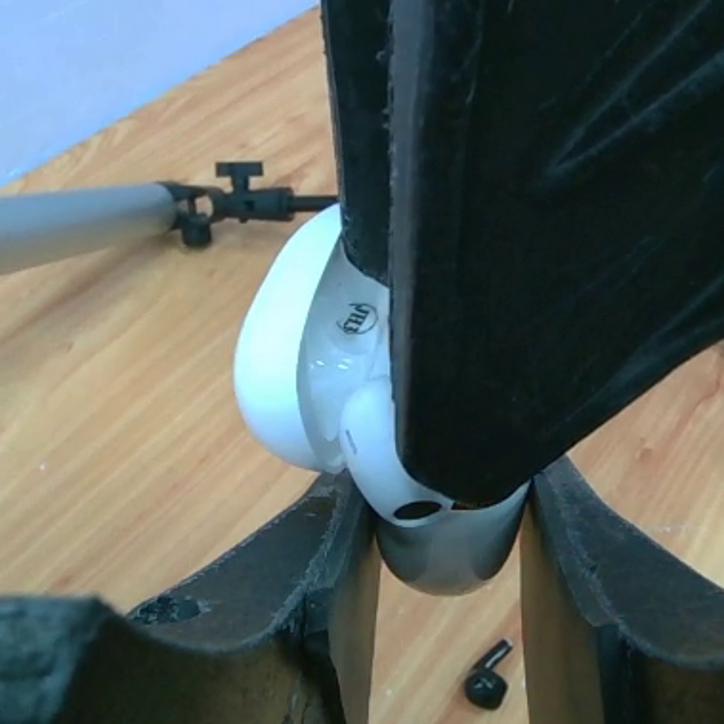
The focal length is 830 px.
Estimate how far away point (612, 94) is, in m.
0.061
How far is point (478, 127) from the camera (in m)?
0.060
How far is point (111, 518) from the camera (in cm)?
38.8
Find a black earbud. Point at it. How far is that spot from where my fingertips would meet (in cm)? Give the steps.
Where the fingertips would meet: pixel (456, 450), depth ≈ 14.9 cm
Black earbud: pixel (486, 684), depth ≈ 33.6 cm
Forward = object depth - fingertip depth = 33.6 - 14.9 = 18.7 cm
Right of the fingertips ≈ 1.0 cm
Down from the fingertips ≈ 11.8 cm
Total distance = √(forward² + right² + down²) = √(18.7² + 1.0² + 11.8²) = 22.1 cm
